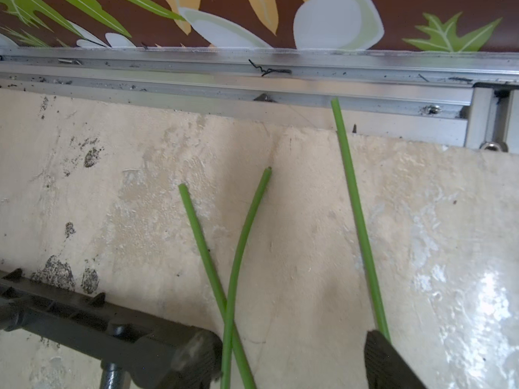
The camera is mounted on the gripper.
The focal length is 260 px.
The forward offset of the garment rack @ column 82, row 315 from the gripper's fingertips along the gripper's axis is 6 cm.
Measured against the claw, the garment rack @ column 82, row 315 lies left.
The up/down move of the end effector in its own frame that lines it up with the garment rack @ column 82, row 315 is 5 cm down.
